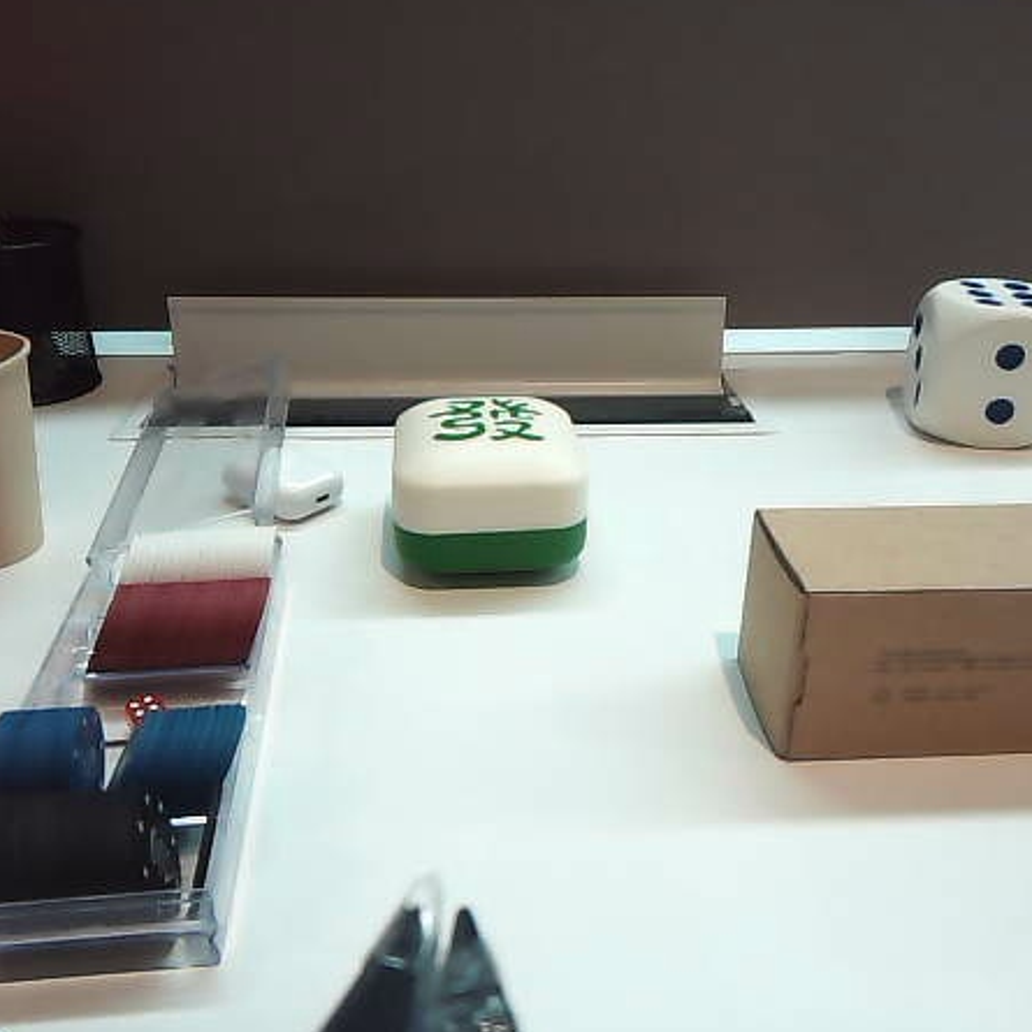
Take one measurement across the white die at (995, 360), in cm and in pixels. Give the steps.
Actual size ≈ 10.1 cm
Edge pixels: (986, 445), (1004, 279)
Size in pixels = √((1004 − 986)² + (445 − 279)²) = 167 px
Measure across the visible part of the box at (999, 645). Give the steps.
Actual size ≈ 8.7 cm
Edge pixels: (996, 507), (1002, 751)
Size in pixels = √((1002 − 996)² + (751 − 507)²) = 244 px
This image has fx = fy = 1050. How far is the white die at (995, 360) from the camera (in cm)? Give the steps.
Depth = focal length × actual size ÷ size in pixels = 1050 × 10.1 ÷ 167 = 63.5 cm
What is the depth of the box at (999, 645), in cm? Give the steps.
Depth = focal length × actual size ÷ size in pixels = 1050 × 8.7 ÷ 244 = 37.4 cm
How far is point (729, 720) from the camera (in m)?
0.39
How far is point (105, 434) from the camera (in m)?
0.62
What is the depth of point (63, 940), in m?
0.28
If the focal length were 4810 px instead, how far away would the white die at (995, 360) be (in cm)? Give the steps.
Depth = focal length × actual size ÷ size in pixels = 4810 × 10.1 ÷ 167 = 290.9 cm
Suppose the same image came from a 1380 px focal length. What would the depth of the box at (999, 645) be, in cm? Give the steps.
Depth = focal length × actual size ÷ size in pixels = 1380 × 8.7 ÷ 244 = 49.2 cm
